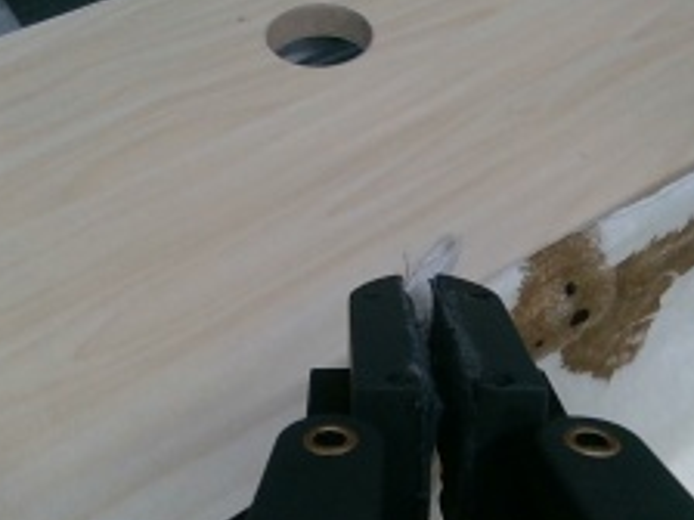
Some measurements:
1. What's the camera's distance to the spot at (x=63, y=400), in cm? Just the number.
20.4
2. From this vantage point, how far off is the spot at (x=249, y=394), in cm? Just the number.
20.5
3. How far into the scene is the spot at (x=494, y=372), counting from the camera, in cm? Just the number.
7.8
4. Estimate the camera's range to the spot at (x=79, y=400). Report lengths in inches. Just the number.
8.0
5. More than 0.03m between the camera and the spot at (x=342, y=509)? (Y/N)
Y.
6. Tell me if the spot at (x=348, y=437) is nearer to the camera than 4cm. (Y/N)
N.
